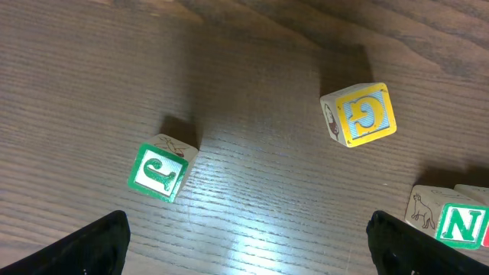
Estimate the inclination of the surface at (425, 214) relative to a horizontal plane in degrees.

89

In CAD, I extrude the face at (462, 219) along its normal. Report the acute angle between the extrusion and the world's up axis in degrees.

0

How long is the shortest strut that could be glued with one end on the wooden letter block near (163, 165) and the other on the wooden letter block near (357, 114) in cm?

8.6

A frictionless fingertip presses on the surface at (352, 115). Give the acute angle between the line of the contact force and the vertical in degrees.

1

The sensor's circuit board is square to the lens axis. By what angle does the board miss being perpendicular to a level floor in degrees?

80

